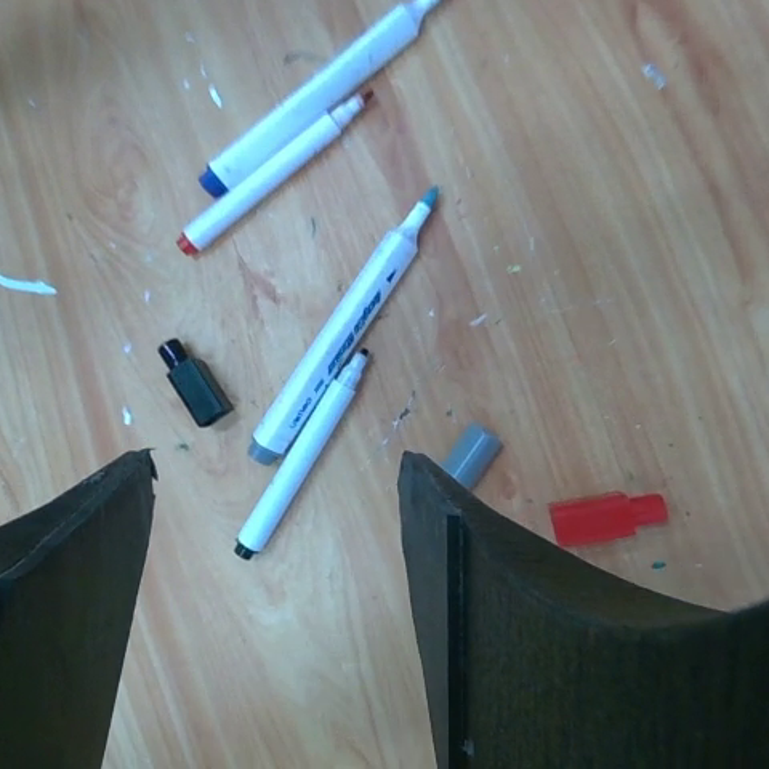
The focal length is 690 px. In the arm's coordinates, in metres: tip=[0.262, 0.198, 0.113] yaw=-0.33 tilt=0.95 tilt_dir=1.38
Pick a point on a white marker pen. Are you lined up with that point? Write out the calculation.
White marker pen: at (370, 289)
Where the gripper would land if it went straight down: (335, 455)
Offset right in the image ≈ 0.013 m
Offset up in the image ≈ 0.056 m
Image right, in the arm's axes = (cos(yaw), sin(yaw)) = (cos(-0.33), sin(-0.33)) = (0.946, -0.324)
Image up, in the arm's axes = (-sin(yaw), cos(yaw)) = (0.324, 0.946)
Move = offset right × image right + offset up × image up = 0.013 × (0.946, -0.324) + 0.056 × (0.324, 0.946) = (0.030, 0.049) m
Goal = tip + move = (0.262, 0.198) + (0.030, 0.049) = (0.292, 0.247) m
Length of the move = √(0.030² + 0.049²) = 0.057 m
Lined up (within 0.02 m)? 0.057 ≥ 0.02, so no
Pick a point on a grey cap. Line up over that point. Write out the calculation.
Grey cap: at (475, 452)
Where the gripper would land if it went straight down: (335, 455)
Offset right in the image ≈ 0.047 m
Offset up in the image ≈ 0.001 m
Image right, in the arm's axes = (cos(yaw), sin(yaw)) = (cos(-0.33), sin(-0.33)) = (0.946, -0.324)
Image up, in the arm's axes = (-sin(yaw), cos(yaw)) = (0.324, 0.946)
Move = offset right × image right + offset up × image up = 0.047 × (0.946, -0.324) + 0.001 × (0.324, 0.946) = (0.045, -0.014) m
Goal = tip + move = (0.262, 0.198) + (0.045, -0.014) = (0.307, 0.184) m
Length of the move = √(0.045² + (-0.014)²) = 0.047 m
Lined up to begin with (within 0.02 m)? 0.047 ≥ 0.02, so no
